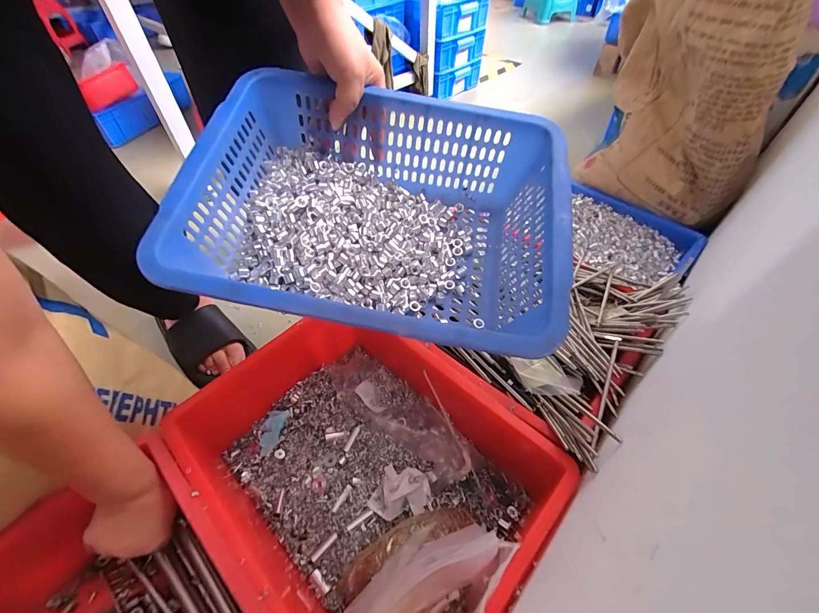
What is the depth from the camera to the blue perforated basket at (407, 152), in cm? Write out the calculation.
Opposite edges: (162, 199), (573, 273)
Actual size across the view ≈ 44.9 cm
Size in pixels = √((573 - 162)² + (273 - 199)²) = 418 px
Focal length ≈ 350 px
Depth = focal length · actual size / size in pixels = 350 · 44.9 / 418 = 37.6 cm
